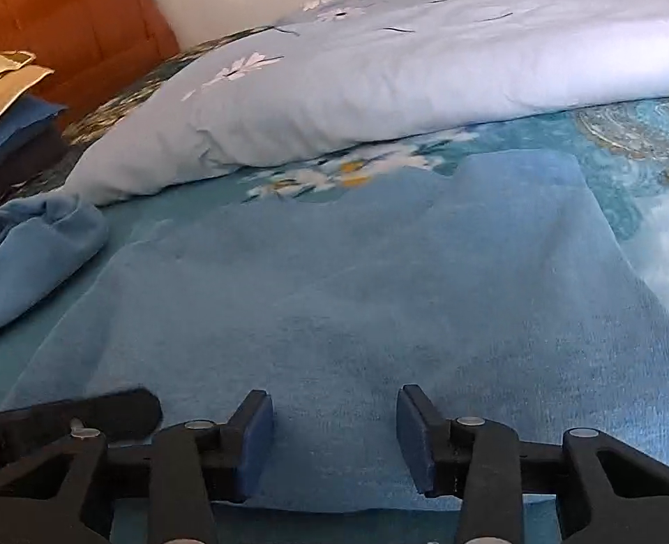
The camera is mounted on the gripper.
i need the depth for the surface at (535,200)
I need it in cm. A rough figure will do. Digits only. 24
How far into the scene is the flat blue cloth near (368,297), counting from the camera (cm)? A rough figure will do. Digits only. 20
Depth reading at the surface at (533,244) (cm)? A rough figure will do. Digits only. 20
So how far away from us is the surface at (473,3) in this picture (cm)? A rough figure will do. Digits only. 62
